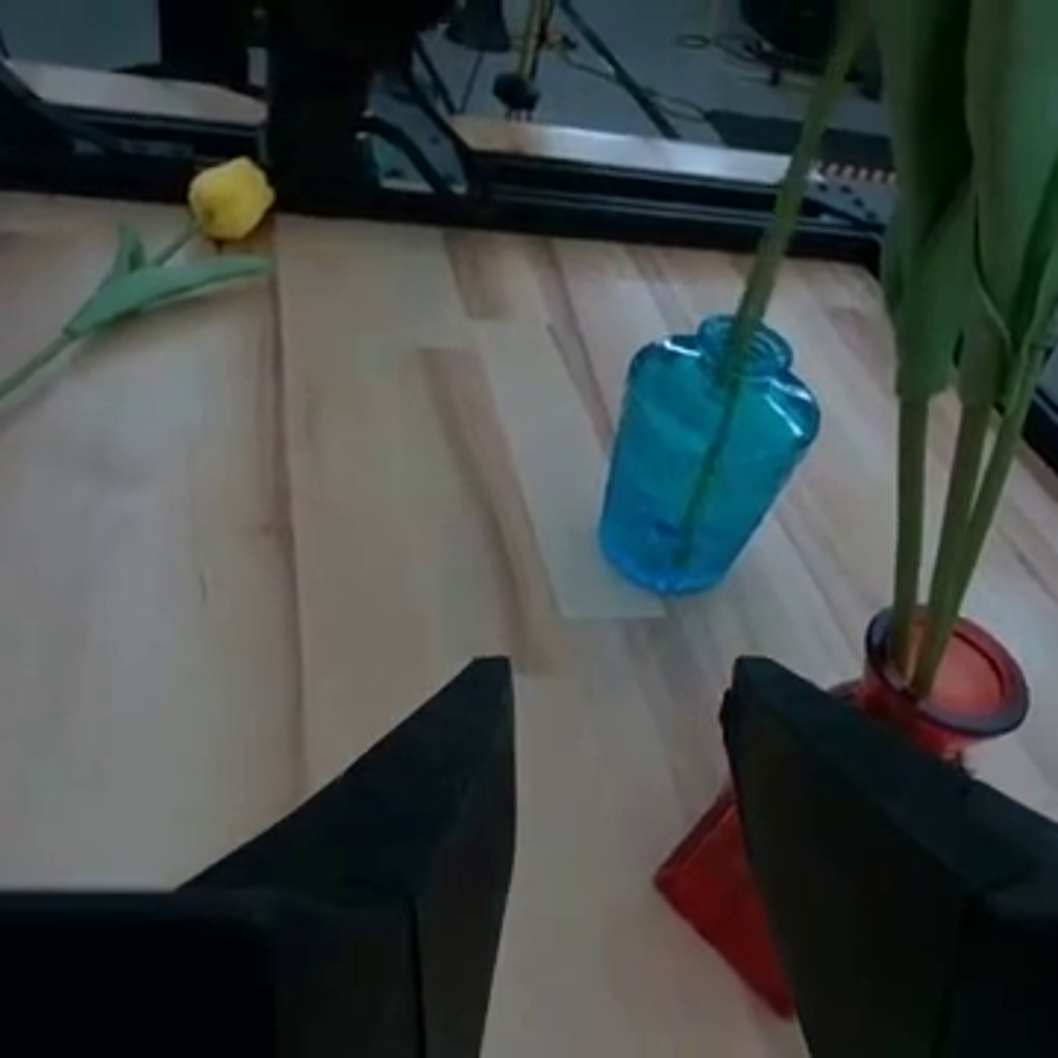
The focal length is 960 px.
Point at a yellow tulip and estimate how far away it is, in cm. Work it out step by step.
Position in the image: (227, 195)
Edge pixels: (192, 213), (268, 188)
Size in the image = sqrt((268 - 192)^2 + (213 - 188)^2) = 80 px
Physical size ≈ 4.0 cm
Distance = focal length * physical size / size in the image = 960 * 4.0 / 80 = 48.0 cm
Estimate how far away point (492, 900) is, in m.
0.085
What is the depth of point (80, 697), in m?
0.281
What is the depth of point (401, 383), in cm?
43.0
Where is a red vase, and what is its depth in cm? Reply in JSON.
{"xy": [974, 709], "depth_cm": 20.4}
